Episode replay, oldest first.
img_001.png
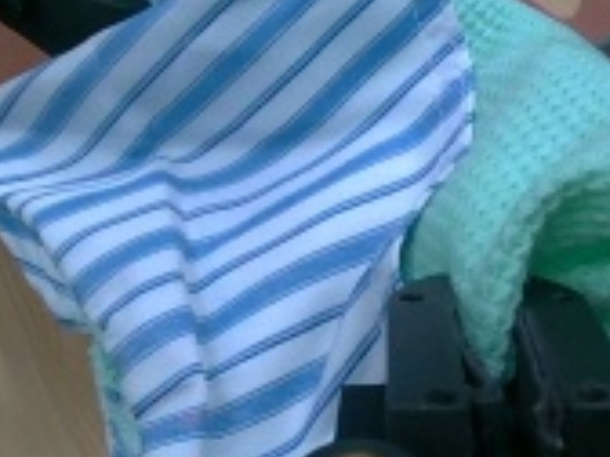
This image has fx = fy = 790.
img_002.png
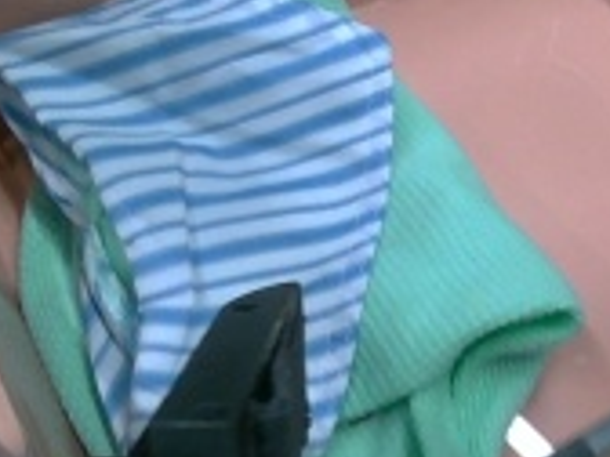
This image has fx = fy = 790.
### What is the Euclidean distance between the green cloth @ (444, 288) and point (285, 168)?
0.058 metres.

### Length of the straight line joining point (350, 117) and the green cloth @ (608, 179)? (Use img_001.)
0.046 metres.

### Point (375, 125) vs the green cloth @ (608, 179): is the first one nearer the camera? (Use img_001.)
No.

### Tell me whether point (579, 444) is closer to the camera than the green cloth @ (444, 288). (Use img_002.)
Yes.

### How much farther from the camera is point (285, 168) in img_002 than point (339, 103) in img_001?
0.099 metres.

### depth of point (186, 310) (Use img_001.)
0.109 metres.

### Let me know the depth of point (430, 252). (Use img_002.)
0.202 metres.

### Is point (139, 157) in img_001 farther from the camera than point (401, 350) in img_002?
No.

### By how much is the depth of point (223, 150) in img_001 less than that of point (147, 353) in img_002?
0.056 metres.

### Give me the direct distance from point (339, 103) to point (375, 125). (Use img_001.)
0.007 metres.

